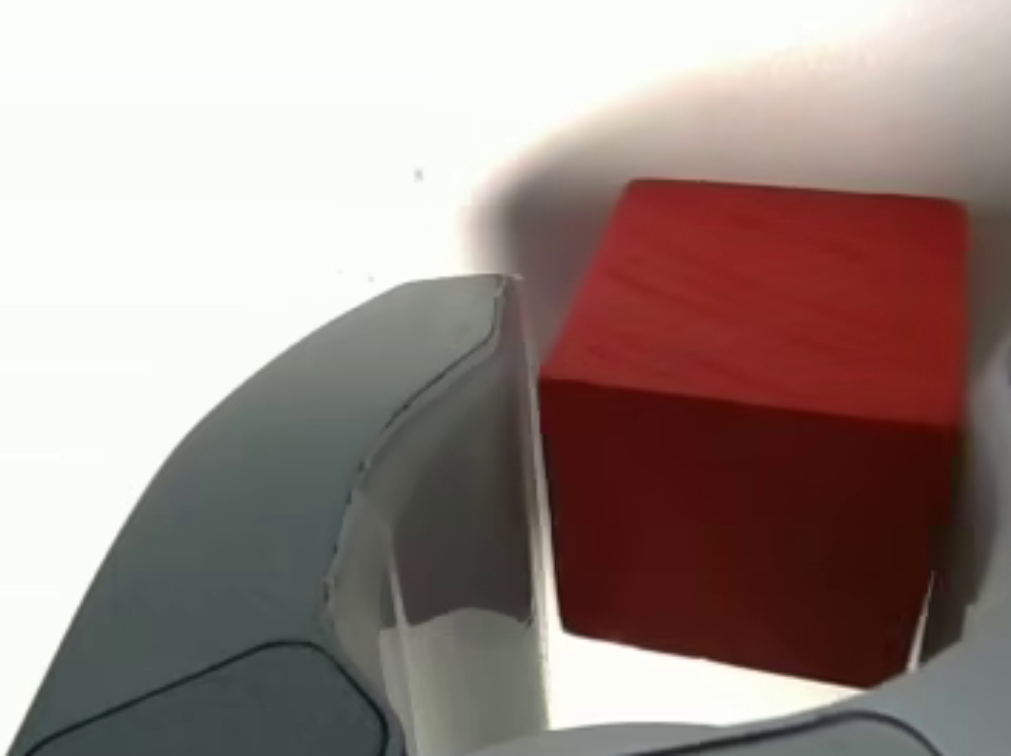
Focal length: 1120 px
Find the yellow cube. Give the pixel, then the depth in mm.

I don't see a yellow cube.

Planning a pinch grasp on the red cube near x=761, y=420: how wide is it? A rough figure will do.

38 millimeters

